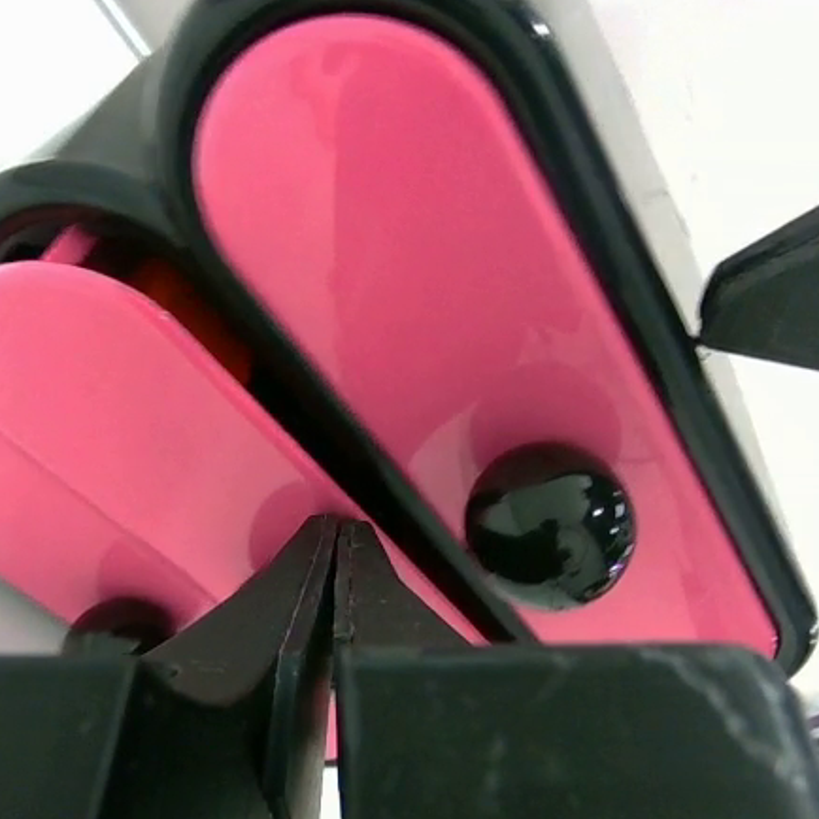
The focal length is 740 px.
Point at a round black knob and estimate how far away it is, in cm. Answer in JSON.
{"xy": [546, 514], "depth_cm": 12.7}
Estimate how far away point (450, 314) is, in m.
0.121
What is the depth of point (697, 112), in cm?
40.3
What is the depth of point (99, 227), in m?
0.124
